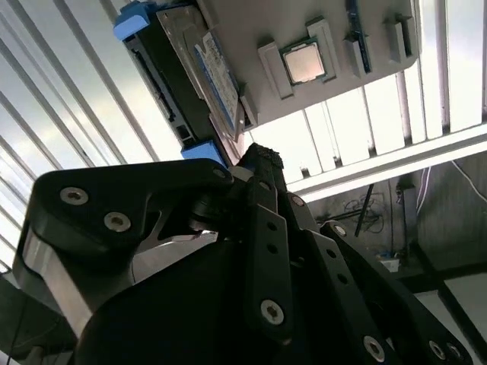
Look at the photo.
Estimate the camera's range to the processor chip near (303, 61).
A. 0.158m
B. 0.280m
B.
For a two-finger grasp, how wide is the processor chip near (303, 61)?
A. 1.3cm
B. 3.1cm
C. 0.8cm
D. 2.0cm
B.
